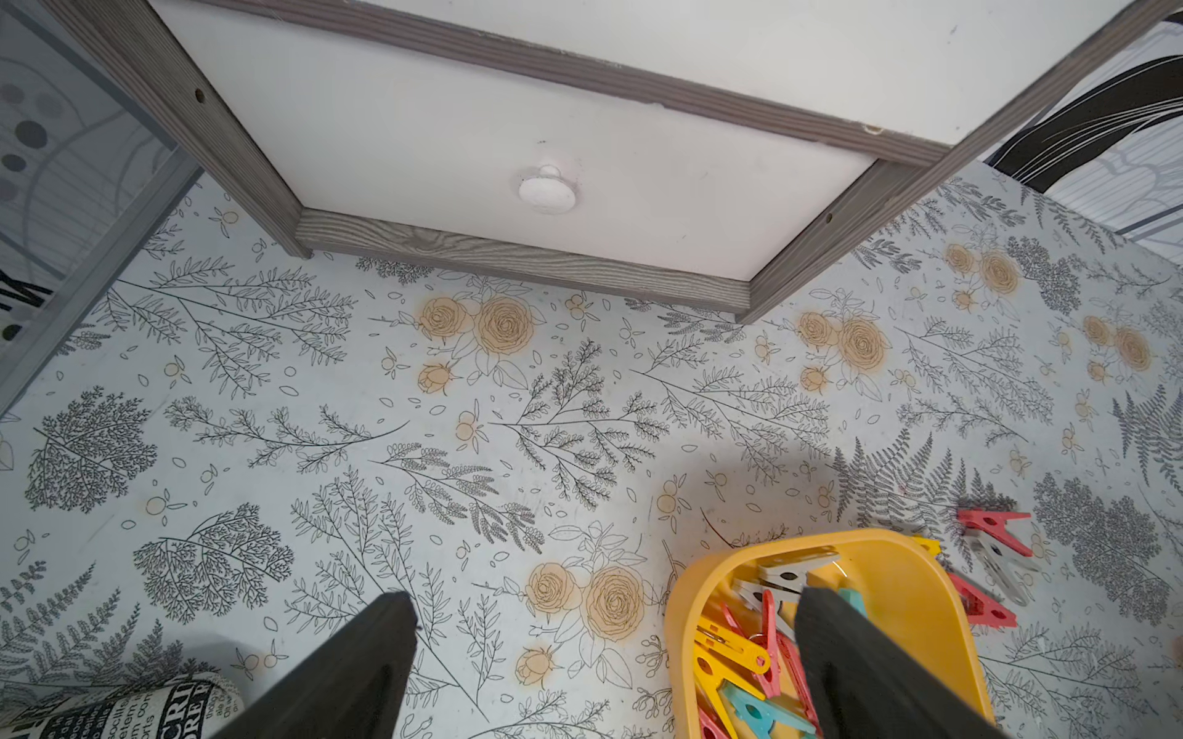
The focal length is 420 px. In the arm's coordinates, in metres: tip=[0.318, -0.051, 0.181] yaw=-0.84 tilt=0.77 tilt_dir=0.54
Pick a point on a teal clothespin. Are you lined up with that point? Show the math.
Teal clothespin: at (758, 712)
Going straight down, the gripper lands at: (548, 541)
Gap right in the image ≈ 0.125 m
Gap up in the image ≈ -0.089 m
Image right, in the arm's axes = (cos(yaw), sin(yaw)) = (cos(-0.84), sin(-0.84)) = (0.667, -0.745)
Image up, in the arm's axes = (-sin(yaw), cos(yaw)) = (0.745, 0.667)
Move = gap right × image right + gap up × image up = 0.125 × (0.667, -0.745) + (-0.089) × (0.745, 0.667) = (0.017, -0.152) m
Goal = tip + move = (0.318, -0.051) + (0.017, -0.152) = (0.335, -0.203) m
Length of the move = √(0.017² + (-0.152)²) = 0.153 m
Lined up (within 0.02 m)? 0.153 ≥ 0.02, so no
